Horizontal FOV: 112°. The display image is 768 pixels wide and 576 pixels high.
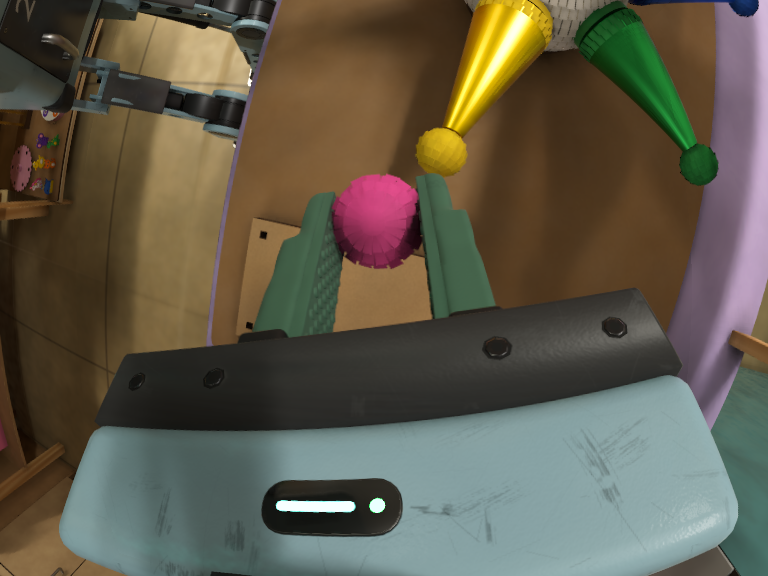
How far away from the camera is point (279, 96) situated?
1.100ft

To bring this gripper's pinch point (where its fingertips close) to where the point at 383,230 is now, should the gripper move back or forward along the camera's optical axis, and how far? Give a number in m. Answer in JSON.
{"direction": "back", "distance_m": 0.026}

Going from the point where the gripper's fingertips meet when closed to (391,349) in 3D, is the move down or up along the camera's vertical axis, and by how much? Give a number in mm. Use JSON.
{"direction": "down", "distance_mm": 42}

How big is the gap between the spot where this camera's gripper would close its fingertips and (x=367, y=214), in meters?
0.028

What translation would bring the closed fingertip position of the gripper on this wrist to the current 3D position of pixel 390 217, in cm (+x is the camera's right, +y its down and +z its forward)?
(0.4, 1.0, -2.6)

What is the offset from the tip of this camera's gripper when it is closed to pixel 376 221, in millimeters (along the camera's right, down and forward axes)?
(-1, 11, -26)

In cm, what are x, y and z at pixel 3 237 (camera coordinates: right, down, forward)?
(-199.4, -26.5, 135.1)

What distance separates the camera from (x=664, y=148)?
30.3cm

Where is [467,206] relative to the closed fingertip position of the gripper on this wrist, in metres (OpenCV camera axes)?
(0.076, -0.040, 0.189)

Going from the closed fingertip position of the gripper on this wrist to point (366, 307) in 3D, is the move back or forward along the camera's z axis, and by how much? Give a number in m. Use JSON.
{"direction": "forward", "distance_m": 0.201}

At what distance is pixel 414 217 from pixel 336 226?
0.026 metres

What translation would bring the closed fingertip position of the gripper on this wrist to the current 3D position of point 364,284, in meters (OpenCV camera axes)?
(-0.016, 0.029, 0.197)

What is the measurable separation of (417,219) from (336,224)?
2.7 centimetres

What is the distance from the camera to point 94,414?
57.38 inches

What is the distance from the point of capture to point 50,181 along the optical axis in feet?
3.671

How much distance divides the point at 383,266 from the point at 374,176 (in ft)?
0.103

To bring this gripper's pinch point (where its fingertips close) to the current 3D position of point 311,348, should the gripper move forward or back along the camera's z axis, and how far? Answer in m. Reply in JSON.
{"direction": "back", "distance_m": 0.081}

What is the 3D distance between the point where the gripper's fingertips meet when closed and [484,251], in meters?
0.216

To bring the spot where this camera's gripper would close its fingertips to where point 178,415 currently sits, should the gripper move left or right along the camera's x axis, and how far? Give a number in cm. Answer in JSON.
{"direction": "left", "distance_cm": 3.5}

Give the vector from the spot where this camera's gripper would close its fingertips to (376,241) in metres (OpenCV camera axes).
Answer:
(-0.001, 0.017, -0.024)
